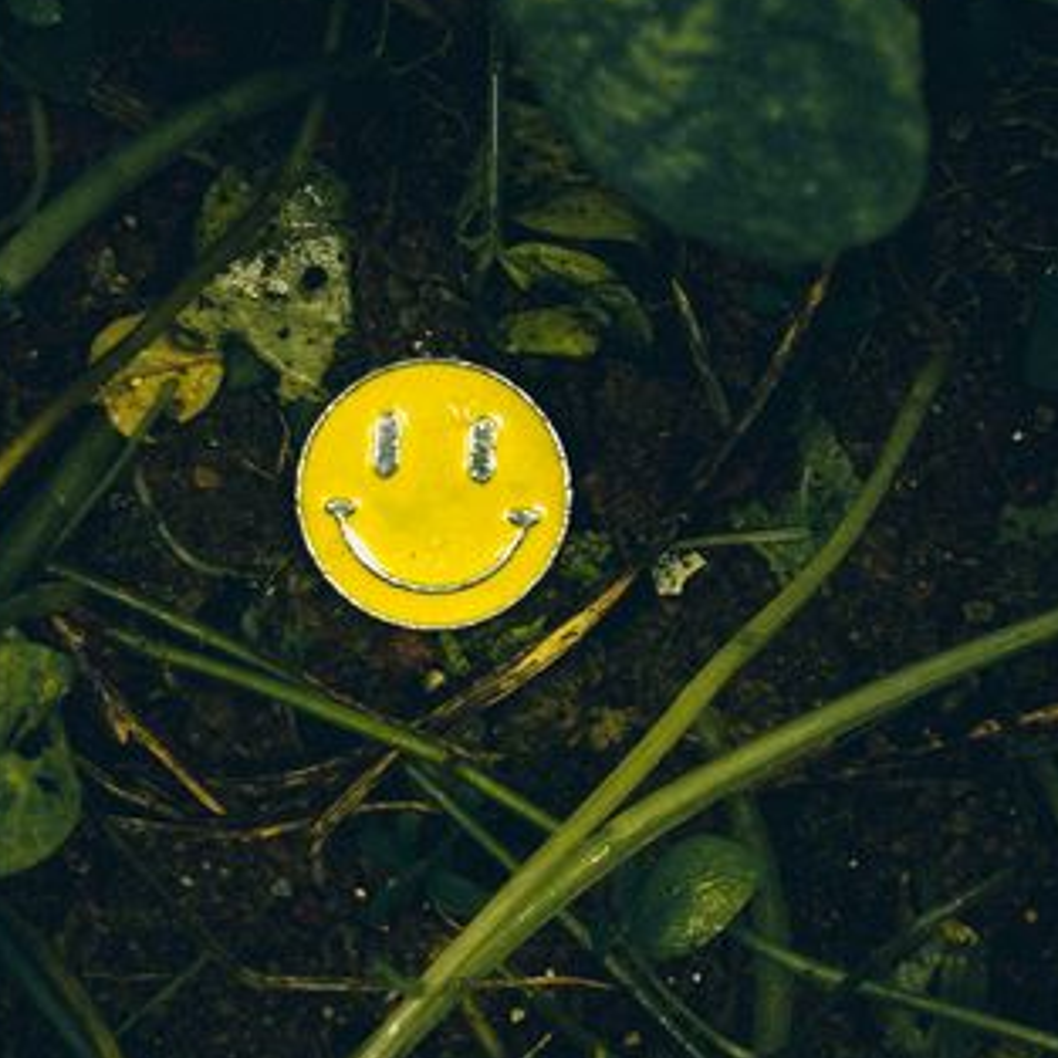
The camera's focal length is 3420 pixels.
The green plant stem @ (677, 806) is how far from the camera?
=> 330 mm.
How far is point (714, 701) from me, looking through this camera?
=> 347 mm.
what depth is the smiley face pin @ (434, 495) at
=> 335 mm.
Point (170, 126): less than 430 mm from camera? Reply YES or NO.
=> YES.
I'd like the distance from the camera to point (1052, 383).
=> 337 mm.
